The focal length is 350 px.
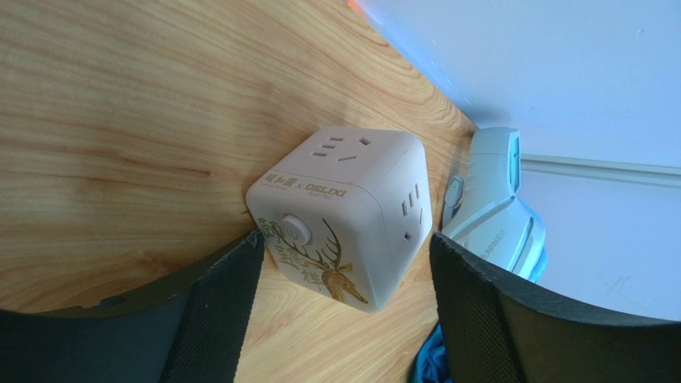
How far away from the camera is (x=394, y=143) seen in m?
0.13

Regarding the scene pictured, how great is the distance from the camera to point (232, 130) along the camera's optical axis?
5.16 inches

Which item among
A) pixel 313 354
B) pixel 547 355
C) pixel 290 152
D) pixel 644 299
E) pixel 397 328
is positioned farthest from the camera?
pixel 644 299

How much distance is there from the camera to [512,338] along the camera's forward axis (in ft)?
0.25

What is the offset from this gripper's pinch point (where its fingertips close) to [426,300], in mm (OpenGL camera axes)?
(86, -92, -215)

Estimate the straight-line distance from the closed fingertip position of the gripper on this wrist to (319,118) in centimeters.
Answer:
6.2

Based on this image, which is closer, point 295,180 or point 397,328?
point 295,180

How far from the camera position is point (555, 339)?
0.197ft

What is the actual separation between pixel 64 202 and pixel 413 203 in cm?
11.2

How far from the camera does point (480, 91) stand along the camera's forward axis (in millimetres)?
320

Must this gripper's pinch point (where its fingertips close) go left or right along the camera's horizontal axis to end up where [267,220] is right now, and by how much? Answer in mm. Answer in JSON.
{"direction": "left", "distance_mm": 30}

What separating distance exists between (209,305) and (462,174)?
13.44 inches

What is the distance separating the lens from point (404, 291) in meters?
0.31

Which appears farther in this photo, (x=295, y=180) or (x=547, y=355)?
(x=295, y=180)

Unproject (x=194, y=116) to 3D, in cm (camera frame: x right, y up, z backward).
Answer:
(-5.2, 2.7, -11.8)

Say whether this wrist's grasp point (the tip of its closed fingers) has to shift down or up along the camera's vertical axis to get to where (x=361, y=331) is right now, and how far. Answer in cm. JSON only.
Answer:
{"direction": "down", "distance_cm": 8.0}

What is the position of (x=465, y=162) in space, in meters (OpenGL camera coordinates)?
(0.138, 0.037, -0.395)

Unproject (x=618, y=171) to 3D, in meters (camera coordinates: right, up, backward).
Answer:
(0.486, 0.042, -0.608)

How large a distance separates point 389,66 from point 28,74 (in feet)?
0.59

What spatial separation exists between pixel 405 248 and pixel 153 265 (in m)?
0.09

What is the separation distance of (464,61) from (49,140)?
0.25 m

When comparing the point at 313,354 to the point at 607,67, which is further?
the point at 607,67

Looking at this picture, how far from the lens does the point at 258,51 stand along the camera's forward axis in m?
0.14

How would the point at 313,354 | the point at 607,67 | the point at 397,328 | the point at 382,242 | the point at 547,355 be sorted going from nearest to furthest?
1. the point at 547,355
2. the point at 382,242
3. the point at 313,354
4. the point at 607,67
5. the point at 397,328

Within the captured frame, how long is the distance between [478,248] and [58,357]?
1.052 feet

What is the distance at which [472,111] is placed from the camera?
382 mm

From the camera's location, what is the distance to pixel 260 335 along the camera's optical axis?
16.4 cm
